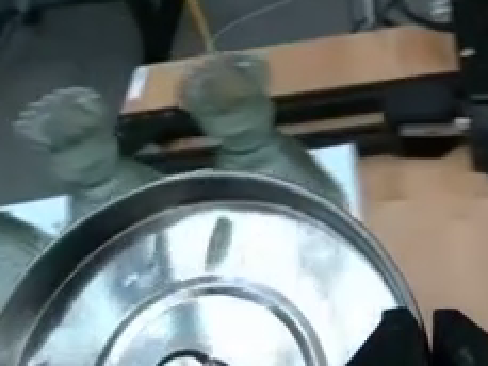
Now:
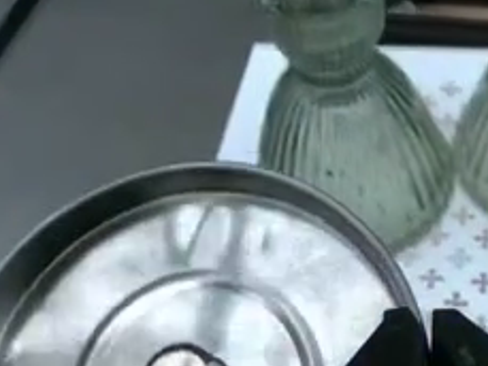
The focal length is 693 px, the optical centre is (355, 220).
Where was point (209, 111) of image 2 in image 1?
hidden
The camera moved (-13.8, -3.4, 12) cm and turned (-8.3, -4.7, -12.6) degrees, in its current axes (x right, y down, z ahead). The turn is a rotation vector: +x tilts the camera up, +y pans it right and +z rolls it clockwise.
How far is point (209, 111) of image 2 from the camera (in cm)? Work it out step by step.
In image 1: hidden, so can't triangulate
Estimated depth ≈ 167.4 cm
